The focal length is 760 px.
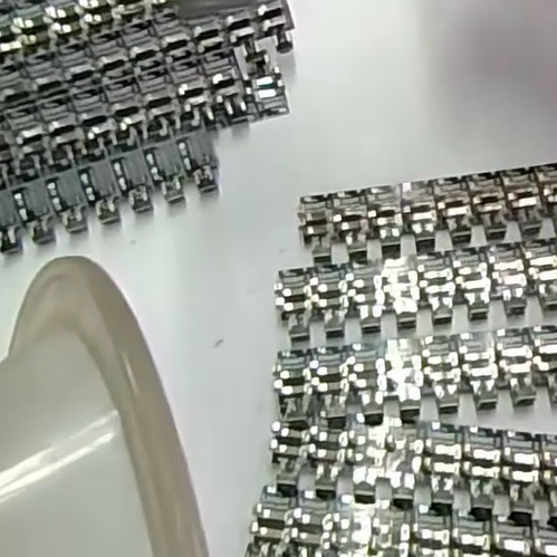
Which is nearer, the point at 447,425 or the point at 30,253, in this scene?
the point at 447,425

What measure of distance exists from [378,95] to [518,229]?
2.77 inches

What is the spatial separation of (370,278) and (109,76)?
11.1cm

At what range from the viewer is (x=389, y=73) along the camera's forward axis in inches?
10.40

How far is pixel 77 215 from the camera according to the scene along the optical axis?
0.841 feet

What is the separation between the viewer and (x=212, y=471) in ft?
0.75

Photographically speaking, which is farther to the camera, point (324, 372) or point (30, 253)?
point (30, 253)

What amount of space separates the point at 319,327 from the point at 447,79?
100 millimetres

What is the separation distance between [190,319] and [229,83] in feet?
0.26

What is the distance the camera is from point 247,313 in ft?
0.80

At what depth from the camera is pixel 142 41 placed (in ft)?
0.84

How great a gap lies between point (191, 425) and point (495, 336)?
3.78 inches

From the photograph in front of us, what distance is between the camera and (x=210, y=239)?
0.25m

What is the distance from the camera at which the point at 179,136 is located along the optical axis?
255 millimetres

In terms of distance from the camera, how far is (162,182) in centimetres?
25.6

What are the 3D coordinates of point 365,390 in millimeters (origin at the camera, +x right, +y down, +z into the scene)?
(26, 33, 227)

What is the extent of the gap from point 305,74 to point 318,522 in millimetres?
148

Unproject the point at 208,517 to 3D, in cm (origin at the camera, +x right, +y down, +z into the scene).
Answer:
(-2.0, 6.8, 22.3)

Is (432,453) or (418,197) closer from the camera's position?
(432,453)

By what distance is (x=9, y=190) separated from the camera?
0.26 meters

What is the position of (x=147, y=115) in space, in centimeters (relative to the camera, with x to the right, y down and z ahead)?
(-4.4, -5.5, 26.0)
